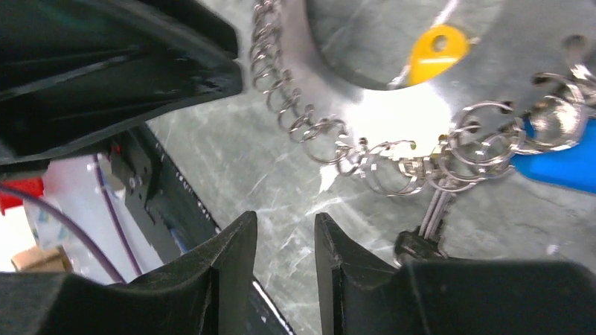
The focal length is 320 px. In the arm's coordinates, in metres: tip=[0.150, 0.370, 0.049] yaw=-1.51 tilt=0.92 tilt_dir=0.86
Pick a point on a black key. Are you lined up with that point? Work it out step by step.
Black key: pixel (416, 242)
Going straight down, the gripper lands at: (333, 198)
Offset right in the picture ≈ 0.048 m
Offset up in the picture ≈ -0.009 m
Picture right, in the arm's axes = (cos(yaw), sin(yaw)) = (cos(-1.51), sin(-1.51)) = (0.061, -0.998)
Picture up, in the arm's axes = (-sin(yaw), cos(yaw)) = (0.998, 0.061)
Move = offset right * picture right + offset up * picture up = 0.048 * (0.061, -0.998) + (-0.009) * (0.998, 0.061) = (-0.006, -0.048) m
Goal = tip + move = (0.150, 0.370) + (-0.006, -0.048) = (0.144, 0.322) m
Distance to move = sqrt((-0.006)^2 + (-0.048)^2) = 0.048 m
Lined up (within 0.02 m)? 0.048 >= 0.02, so no
